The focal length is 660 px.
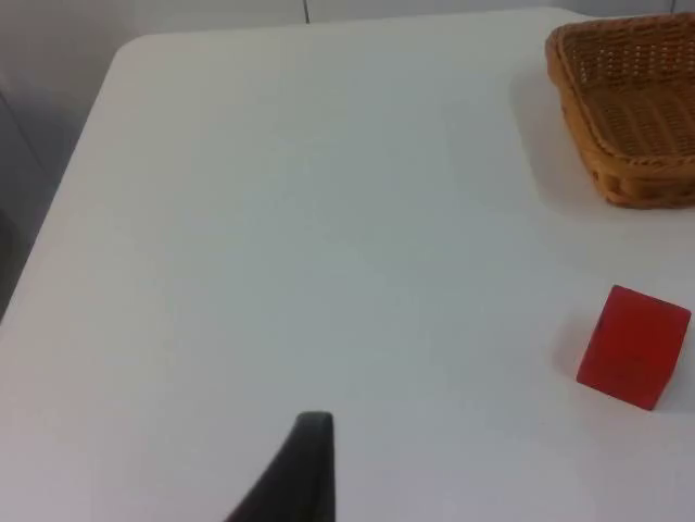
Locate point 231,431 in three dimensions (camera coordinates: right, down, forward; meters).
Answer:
(-0.078, 0.103, 0.435)

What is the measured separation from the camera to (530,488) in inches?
15.60

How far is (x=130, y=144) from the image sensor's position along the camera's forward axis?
2.088 feet

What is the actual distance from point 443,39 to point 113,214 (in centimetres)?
38.2

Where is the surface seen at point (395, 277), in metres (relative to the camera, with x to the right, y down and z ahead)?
(0.033, 0.004, 0.506)

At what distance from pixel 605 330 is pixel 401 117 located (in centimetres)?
30.7

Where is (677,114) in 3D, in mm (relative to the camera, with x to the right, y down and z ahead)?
(280, -136, 579)

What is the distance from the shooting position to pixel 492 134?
60.3 cm

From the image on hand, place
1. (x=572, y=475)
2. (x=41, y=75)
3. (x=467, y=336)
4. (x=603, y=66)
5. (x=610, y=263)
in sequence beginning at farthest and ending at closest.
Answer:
(x=41, y=75) > (x=603, y=66) > (x=610, y=263) > (x=467, y=336) > (x=572, y=475)

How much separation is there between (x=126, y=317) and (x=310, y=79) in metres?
0.316

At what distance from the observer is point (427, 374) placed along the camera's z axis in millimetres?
451

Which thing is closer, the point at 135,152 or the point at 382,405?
the point at 382,405

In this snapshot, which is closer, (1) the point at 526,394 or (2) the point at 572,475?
(2) the point at 572,475

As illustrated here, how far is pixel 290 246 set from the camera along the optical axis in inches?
21.08

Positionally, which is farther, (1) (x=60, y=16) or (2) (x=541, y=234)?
(1) (x=60, y=16)

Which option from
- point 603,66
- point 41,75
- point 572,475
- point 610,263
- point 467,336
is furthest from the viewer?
point 41,75

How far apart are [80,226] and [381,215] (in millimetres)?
255

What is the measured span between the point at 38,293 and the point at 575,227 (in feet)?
1.384

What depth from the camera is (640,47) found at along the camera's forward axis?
58.9 centimetres

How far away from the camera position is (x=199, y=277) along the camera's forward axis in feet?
1.712

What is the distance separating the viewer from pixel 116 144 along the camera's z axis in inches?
25.12

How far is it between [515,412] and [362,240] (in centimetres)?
18.3

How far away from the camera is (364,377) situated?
0.453m
